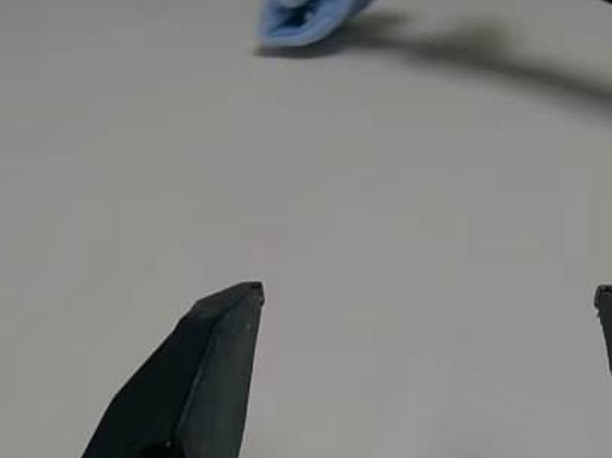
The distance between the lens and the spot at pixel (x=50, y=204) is 13.4 inches.
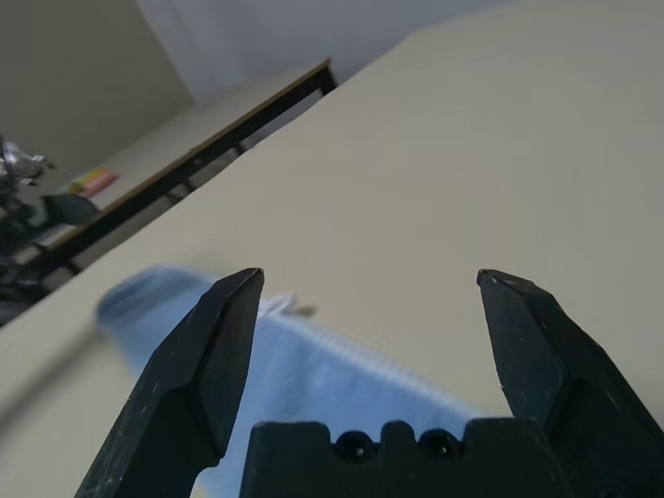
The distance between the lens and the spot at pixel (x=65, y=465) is 11.7 inches.
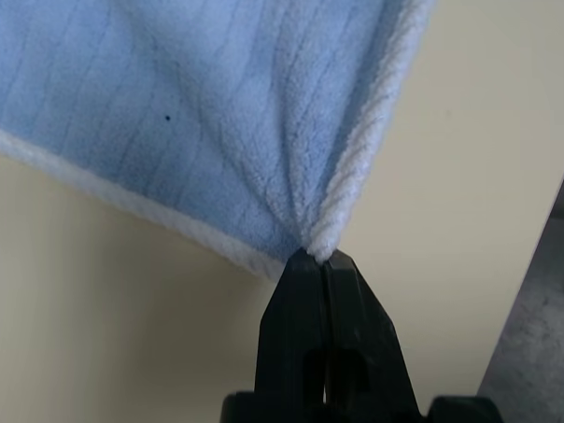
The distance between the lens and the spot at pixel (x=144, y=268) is 6.4 inches.
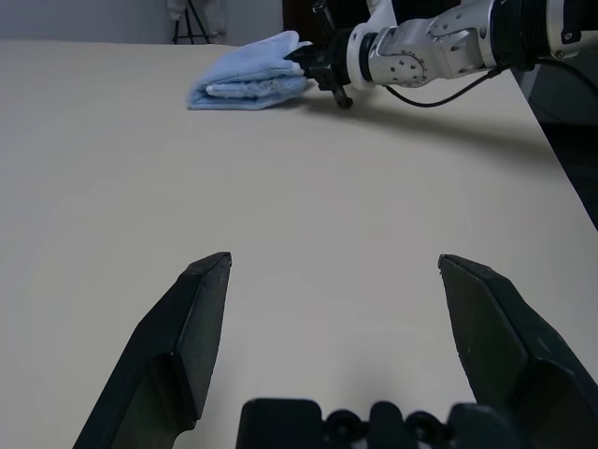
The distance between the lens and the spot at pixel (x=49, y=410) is 7.6 inches.
